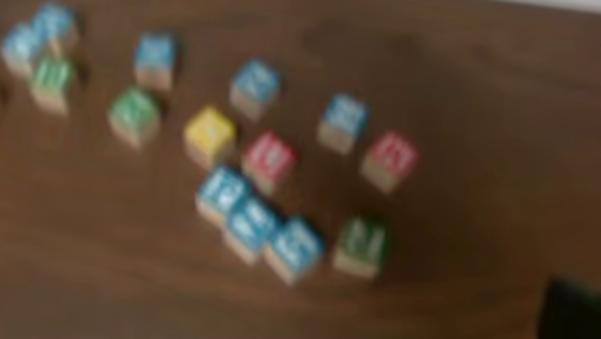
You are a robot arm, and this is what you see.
is the green cube at <363, 237> too wide for a gripper opening of 50 mm?

No

If the blue block at <257, 77> stays put, which way does the green cube at <363, 237> go to reach it, right or left?

Left

Is the blue cube at <295, 246> too big across to fit between gripper fingers set to 20 mm?

Yes

the move from the blue cube at <295, 246> to the green cube at <363, 237> in camera left/right, up/down, forward/back? No need to be exact.

50 mm to the right, 5 mm up and 4 mm forward

Toward the blue block at <257, 77>, does the green cube at <363, 237> need to move up or down in the image?

Up

